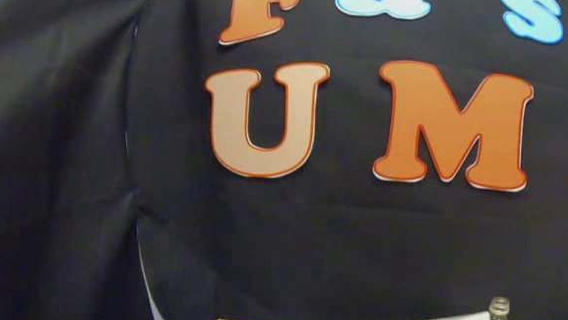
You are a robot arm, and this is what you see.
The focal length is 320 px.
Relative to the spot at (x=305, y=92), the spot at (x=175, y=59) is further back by 143 millimeters.
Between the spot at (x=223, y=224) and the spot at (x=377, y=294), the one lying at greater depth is the spot at (x=223, y=224).
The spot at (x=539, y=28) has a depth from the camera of 544 millimeters.
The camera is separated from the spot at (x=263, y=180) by 755 millimeters.
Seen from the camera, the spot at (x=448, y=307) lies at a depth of 590 millimeters.
